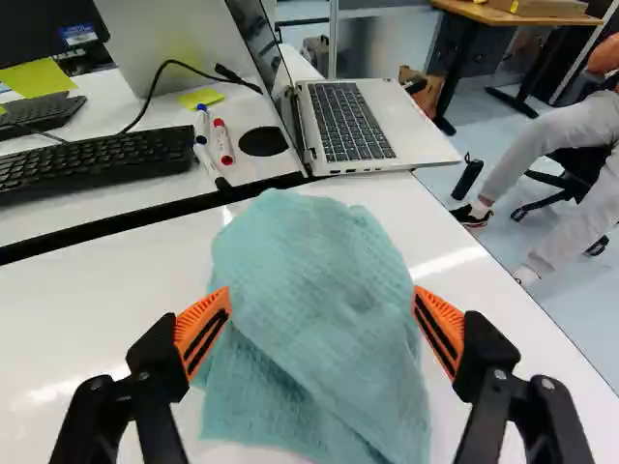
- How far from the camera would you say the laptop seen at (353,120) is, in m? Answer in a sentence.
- It's about 0.398 meters away.
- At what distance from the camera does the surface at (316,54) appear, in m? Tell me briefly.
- Around 1.941 meters.
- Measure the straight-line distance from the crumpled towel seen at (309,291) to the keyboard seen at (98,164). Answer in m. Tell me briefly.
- Roughly 0.350 meters in a straight line.
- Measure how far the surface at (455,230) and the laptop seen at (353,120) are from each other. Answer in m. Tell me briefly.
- About 0.252 meters apart.
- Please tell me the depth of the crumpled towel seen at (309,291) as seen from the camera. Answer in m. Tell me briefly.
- About 0.193 meters.
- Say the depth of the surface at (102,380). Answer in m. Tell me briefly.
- Roughly 0.103 meters.
